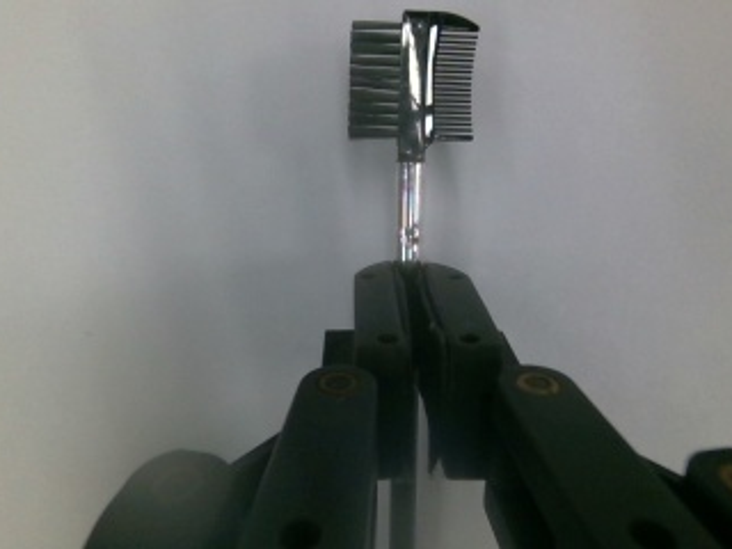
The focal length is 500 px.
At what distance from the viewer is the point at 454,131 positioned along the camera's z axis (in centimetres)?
9.0

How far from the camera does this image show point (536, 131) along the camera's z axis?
11.6 centimetres

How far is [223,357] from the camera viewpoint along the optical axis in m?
0.126

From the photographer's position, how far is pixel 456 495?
0.398 ft

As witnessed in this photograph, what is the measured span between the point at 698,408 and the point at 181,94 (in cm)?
14.6

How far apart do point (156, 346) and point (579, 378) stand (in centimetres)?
10.6

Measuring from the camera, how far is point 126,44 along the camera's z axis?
12.1 centimetres

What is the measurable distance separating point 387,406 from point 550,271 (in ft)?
0.213

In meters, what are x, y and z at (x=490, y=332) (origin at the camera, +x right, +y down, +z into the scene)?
(0.018, 0.009, 0.073)

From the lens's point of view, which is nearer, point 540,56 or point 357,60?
point 357,60

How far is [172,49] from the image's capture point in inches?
4.72

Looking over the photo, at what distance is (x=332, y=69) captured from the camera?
11.8 cm

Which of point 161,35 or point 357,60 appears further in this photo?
point 161,35

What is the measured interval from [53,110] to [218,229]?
0.051m

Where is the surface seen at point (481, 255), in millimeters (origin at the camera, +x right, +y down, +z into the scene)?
(28, -5, 119)

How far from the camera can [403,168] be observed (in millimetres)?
90
